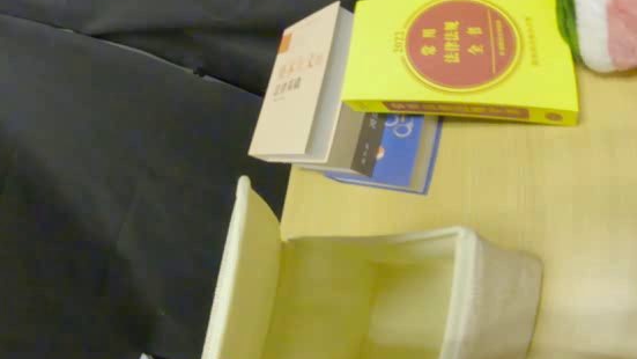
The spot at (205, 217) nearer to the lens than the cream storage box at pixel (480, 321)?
no

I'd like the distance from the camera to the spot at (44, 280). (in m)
0.700

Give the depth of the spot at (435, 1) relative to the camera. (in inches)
15.5

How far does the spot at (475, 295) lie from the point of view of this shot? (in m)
0.198

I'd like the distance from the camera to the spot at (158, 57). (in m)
0.839

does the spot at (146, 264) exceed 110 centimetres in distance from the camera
no

